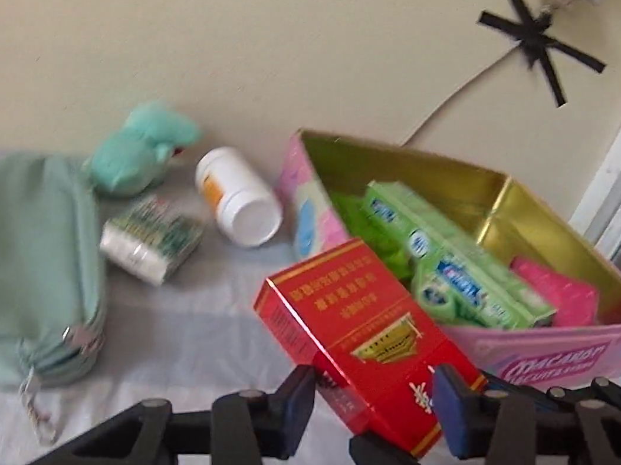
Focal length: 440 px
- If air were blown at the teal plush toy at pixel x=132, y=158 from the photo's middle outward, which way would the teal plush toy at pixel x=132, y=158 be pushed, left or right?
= left
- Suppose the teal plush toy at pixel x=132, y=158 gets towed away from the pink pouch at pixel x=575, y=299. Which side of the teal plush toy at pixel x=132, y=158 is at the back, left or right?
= right
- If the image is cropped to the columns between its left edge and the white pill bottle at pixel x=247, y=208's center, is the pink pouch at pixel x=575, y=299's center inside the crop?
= no
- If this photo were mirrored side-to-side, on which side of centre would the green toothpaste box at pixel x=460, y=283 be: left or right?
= left
